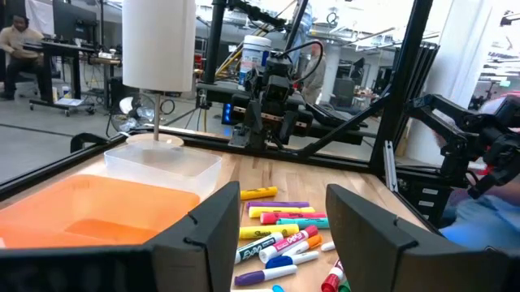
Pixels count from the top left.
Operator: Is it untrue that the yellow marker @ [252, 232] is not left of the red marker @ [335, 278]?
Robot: yes
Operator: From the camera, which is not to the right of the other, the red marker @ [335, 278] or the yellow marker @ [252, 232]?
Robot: the yellow marker
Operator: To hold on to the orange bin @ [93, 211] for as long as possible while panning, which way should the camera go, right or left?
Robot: left
